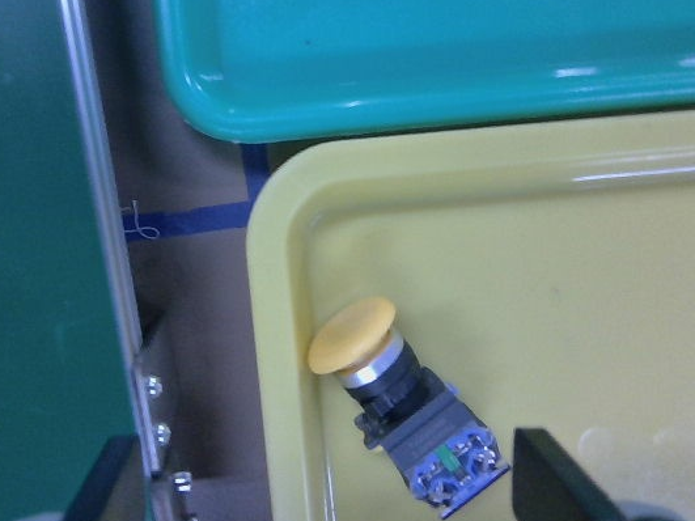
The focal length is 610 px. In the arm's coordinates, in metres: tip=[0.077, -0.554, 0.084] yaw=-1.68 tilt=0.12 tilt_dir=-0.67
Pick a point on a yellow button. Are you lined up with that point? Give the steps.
Yellow button: pixel (356, 330)
Spot straight below the gripper: (302, 387)
Error right in the image ≈ 0.020 m
Error up in the image ≈ 0.020 m
Image right, in the arm's axes = (cos(yaw), sin(yaw)) = (cos(-1.68), sin(-1.68)) = (-0.109, -0.994)
Image up, in the arm's axes = (-sin(yaw), cos(yaw)) = (0.994, -0.109)
Move = error right × image right + error up × image up = 0.020 × (-0.109, -0.994) + 0.020 × (0.994, -0.109) = (0.018, -0.022) m
New position = tip + move = (0.077, -0.554) + (0.018, -0.022) = (0.095, -0.576) m
Length of the move = √(0.018² + (-0.022)²) = 0.028 m
Lined up (within 0.02 m)? 0.028 ≥ 0.02, so no
